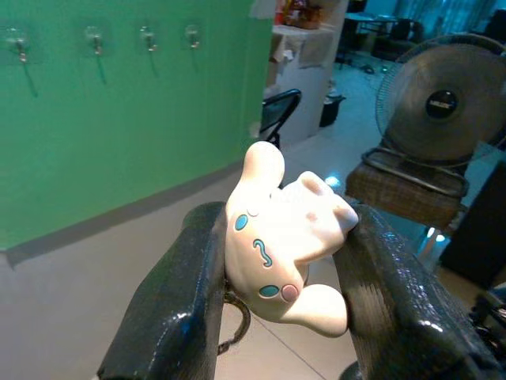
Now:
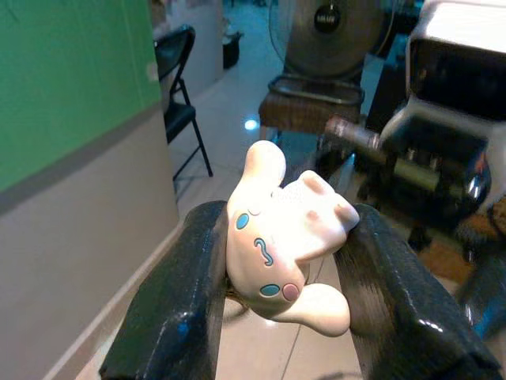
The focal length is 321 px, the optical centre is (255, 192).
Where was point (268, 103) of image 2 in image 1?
[358, 174]
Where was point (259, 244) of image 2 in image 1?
moved
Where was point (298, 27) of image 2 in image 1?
[406, 106]
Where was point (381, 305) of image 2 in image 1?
on the gripper
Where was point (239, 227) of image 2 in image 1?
moved
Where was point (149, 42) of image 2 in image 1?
[259, 105]
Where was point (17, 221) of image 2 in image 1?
[104, 241]
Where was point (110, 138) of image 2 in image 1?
[201, 182]
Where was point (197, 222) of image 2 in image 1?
on the gripper
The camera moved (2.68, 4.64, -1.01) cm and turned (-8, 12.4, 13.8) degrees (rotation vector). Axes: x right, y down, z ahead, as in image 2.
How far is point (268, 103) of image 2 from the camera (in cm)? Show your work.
Match in image 1: (358, 174)
Lens distortion: small
With the camera's turn undone = (358, 174) rotated by (8, -12.4, -13.8) degrees = (275, 115)
Disparity in y = 115 - 103 = 12 px
Pixels from centre = 115 - 192 = -77 px
Depth = (focal length × move down - pixels from centre × move ahead) / disparity = (321 × 4.64 - (-77) × (-1.01)) / 12 = (1489.44 - 77.77) / 12 = 1411.67 / 12 = 117.6 cm
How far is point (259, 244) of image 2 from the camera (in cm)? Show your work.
Match in image 1: it moved, so can't triangulate
Depth by eye ≈ 7.7 cm
